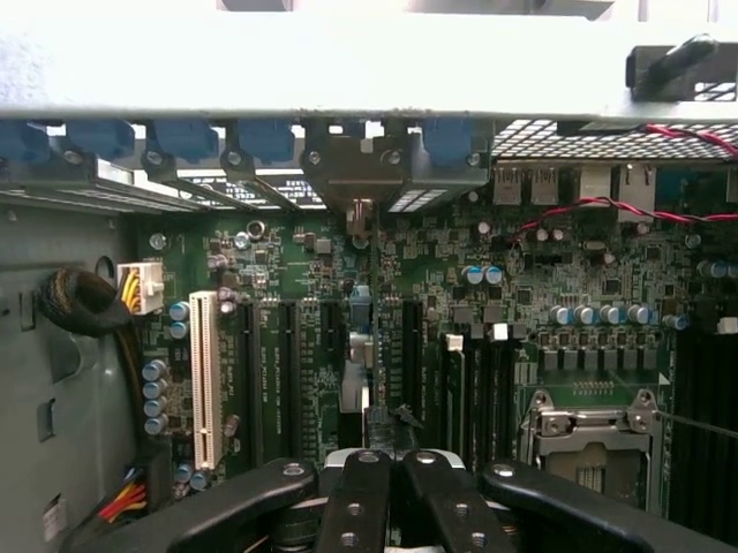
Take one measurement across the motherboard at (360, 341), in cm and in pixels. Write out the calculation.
True size ≈ 27.3 cm
Edge pixels: (143, 341), (676, 341)
Size in the image = 676 - 143 = 533 px
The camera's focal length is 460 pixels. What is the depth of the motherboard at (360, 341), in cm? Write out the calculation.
Distance from the camera = focal length · true size / size in the image = 460 · 27.3 / 533 = 23.6 cm
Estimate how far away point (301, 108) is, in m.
0.075
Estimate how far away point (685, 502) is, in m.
0.239
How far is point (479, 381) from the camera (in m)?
0.227
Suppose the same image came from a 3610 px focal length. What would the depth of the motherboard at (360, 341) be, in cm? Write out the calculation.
Distance from the camera = focal length · true size / size in the image = 3610 · 27.3 / 533 = 184.9 cm
